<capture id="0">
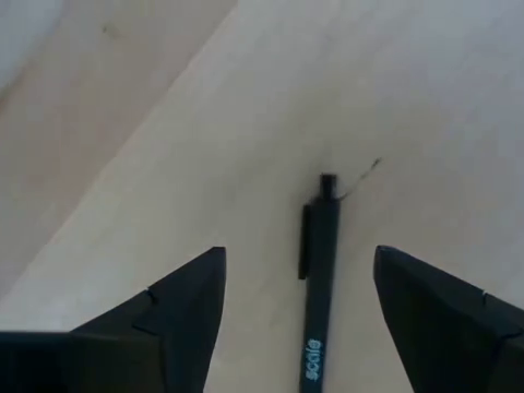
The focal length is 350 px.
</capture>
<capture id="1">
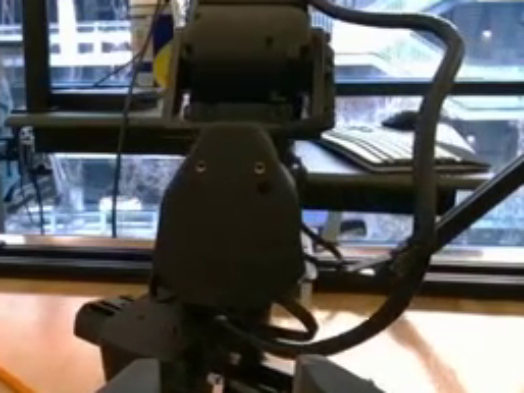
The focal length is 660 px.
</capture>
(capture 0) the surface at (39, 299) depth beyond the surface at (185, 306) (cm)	9.0
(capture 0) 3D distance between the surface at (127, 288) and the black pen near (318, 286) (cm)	8.3
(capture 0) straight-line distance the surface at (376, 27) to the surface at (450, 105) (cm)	3.8
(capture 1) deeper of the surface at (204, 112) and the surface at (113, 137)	surface at (113, 137)
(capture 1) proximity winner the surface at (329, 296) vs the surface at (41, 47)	surface at (329, 296)
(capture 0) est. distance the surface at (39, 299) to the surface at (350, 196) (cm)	14.7
